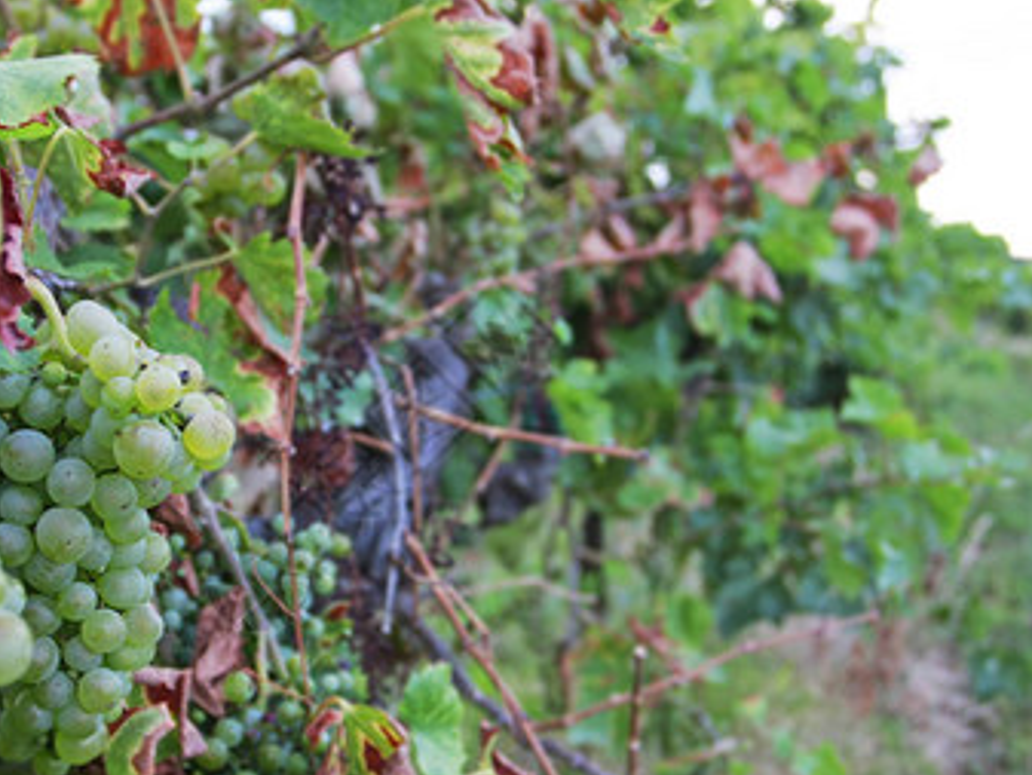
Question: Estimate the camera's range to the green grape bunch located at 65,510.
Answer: The image puts the green grape bunch located at 65,510 at a depth of 34.4 cm.

